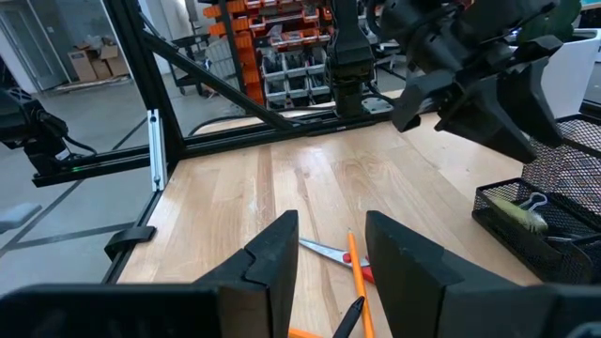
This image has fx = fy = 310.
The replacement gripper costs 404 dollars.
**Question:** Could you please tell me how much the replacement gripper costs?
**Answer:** 404 dollars.

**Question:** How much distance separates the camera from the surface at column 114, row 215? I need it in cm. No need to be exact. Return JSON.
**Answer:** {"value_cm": 203}

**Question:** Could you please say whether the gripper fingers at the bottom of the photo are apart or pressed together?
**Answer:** They are apart.

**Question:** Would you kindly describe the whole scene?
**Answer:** A wooden tabletop is seen from between two dark gripper fingers, with scissors and some pen- or pencil-like items lying on it. A black robot arm reaches in at the upper right, near a black mesh organizer. Behind the table are a black metal frame, orange and grey storage shelving, and some cardboard boxes on the floor.

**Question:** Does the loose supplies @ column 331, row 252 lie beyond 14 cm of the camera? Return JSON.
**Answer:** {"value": true}

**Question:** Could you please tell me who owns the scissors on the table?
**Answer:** Sorry, the photo can't show that.

